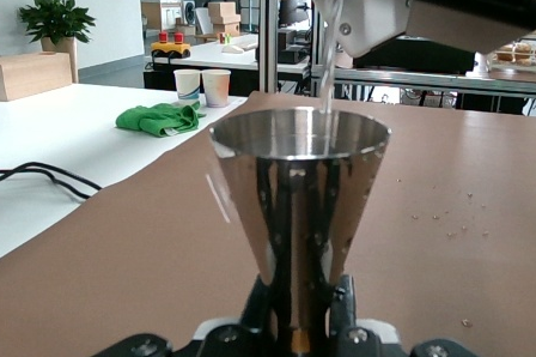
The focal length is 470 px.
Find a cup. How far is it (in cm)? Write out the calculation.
Pixel: (215, 79)
Edges: (215, 70), (215, 106)
Span in the image = 106 - 70 = 36 px
Actual span: about 9.0 cm
Distance from the camera = focal length * actual span / span in the image = 470 * 9.0 / 36 = 117.5 cm
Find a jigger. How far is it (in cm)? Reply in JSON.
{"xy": [300, 165], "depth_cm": 11.0}
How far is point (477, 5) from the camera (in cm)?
17.5
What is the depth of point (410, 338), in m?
0.40
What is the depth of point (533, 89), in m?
1.78
